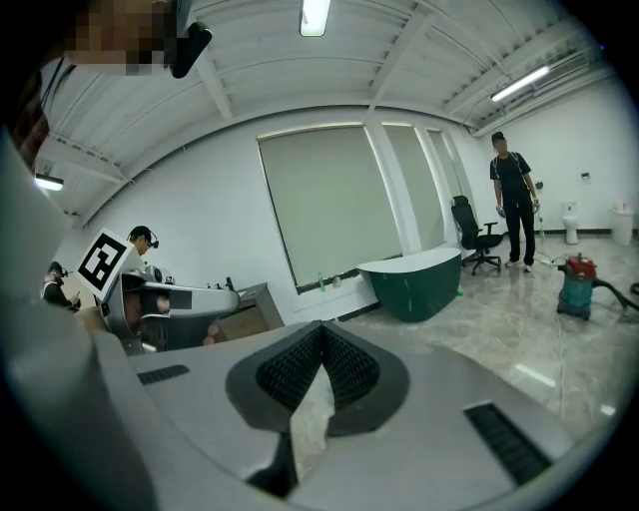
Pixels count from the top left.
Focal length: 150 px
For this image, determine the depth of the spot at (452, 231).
6.9 ft.
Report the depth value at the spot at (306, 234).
Roughly 6.2 ft from the viewpoint.
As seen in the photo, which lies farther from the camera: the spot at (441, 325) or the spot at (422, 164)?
The spot at (422, 164) lies farther out.
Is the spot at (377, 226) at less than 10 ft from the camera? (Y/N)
Y.
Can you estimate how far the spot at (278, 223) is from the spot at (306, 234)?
Roughly 1.2 ft in a straight line.
